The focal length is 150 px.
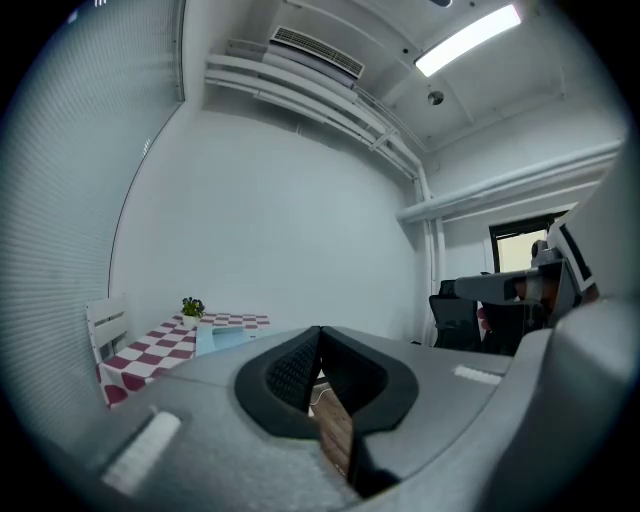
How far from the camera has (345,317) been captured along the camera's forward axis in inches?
55.37

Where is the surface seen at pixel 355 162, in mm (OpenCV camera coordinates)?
(470, -1190, 1723)

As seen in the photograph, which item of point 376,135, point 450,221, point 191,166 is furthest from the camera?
point 450,221

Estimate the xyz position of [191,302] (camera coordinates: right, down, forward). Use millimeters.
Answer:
(-626, 233, 597)

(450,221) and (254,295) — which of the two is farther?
(450,221)

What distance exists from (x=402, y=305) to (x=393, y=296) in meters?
0.264

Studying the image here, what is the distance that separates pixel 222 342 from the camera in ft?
1.762

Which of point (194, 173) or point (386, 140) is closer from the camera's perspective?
point (194, 173)

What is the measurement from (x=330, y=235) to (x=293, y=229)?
366 millimetres

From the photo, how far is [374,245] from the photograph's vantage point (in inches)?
66.64

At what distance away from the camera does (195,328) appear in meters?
0.591

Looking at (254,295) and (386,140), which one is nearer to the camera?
(254,295)

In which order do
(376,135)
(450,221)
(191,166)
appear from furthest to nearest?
(450,221), (376,135), (191,166)

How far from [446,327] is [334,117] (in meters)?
2.052

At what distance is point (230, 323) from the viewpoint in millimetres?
770

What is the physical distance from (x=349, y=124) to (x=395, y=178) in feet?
4.037

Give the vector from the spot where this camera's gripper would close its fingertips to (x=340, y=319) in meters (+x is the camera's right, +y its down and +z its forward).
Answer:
(0.202, 0.565, 1.269)

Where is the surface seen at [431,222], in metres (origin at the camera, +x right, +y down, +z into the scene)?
(1.579, -0.462, 1.804)

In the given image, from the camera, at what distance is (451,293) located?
3.886 feet

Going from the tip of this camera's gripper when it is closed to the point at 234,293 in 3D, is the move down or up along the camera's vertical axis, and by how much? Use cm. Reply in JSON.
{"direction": "down", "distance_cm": 22.4}

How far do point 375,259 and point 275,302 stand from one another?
3.863 feet

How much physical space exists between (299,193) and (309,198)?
0.105 meters

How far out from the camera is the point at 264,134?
1208 millimetres

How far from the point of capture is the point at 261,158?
1180 millimetres

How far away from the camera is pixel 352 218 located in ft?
5.175

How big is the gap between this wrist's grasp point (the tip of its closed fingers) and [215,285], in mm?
1124

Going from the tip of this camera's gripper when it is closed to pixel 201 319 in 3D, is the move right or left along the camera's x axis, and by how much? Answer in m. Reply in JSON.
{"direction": "left", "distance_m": 0.710}
